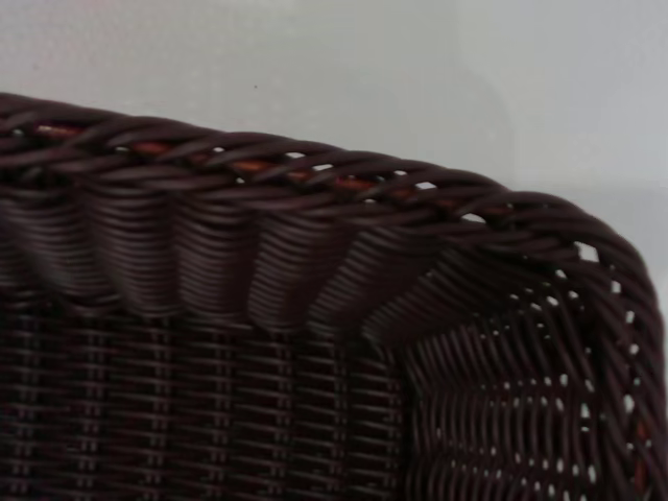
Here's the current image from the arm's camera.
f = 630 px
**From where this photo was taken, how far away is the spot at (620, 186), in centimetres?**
28.5

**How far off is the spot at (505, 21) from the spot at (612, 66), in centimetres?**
5.4

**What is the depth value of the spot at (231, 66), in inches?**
10.0

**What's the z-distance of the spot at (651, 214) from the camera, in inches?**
11.3

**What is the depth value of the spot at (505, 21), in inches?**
11.0

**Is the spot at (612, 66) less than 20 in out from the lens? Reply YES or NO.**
YES.

